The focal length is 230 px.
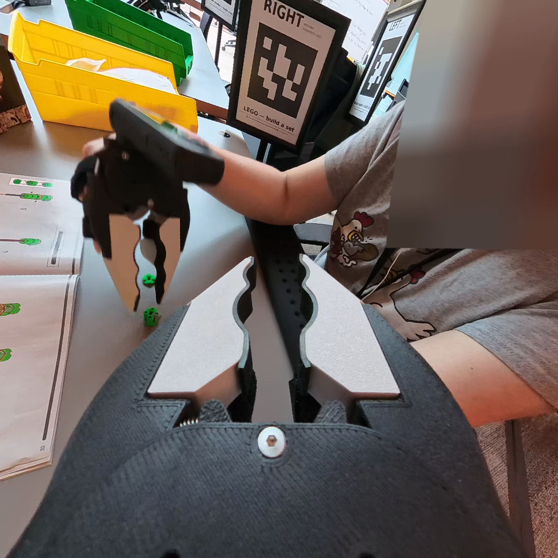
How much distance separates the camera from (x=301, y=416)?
28.3 centimetres

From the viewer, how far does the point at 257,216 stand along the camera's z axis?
1.426 feet

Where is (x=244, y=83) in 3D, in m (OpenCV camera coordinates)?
(-0.094, -0.536, 0.643)

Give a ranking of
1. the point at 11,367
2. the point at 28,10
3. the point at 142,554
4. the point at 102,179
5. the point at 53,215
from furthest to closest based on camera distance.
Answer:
the point at 28,10
the point at 53,215
the point at 11,367
the point at 102,179
the point at 142,554

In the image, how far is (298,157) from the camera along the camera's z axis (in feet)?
3.753

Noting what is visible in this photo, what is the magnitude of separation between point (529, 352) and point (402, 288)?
6.11 inches

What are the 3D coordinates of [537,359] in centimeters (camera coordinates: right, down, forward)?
(22.7, 7.1, 20.5)

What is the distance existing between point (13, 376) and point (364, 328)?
12.22 inches

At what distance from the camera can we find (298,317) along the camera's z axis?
0.354 metres

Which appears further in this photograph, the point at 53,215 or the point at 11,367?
the point at 53,215

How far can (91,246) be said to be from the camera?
324mm

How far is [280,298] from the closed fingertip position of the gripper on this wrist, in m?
0.219

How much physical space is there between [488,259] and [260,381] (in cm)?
30.1

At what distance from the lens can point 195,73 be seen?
2.878 ft

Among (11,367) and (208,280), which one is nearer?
(11,367)

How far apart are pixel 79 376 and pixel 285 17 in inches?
30.95

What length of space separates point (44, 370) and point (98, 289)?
10.0 centimetres

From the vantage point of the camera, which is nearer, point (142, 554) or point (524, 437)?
point (142, 554)

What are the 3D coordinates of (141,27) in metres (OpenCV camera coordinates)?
(-0.369, -0.674, 0.627)

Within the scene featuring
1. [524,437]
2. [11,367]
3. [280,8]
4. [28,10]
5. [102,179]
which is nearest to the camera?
[102,179]

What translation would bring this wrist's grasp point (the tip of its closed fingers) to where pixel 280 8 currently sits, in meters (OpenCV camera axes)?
(0.004, -0.592, 0.372)

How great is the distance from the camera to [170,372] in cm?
6.9

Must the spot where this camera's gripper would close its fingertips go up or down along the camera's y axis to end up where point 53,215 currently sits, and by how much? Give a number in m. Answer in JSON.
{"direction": "up", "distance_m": 0.076}

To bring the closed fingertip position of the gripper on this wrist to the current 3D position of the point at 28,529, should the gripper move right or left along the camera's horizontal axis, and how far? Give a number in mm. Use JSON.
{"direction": "left", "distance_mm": 45}

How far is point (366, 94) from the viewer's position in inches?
32.39

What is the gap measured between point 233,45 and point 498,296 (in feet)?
16.117

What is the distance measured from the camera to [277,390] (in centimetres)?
29.7
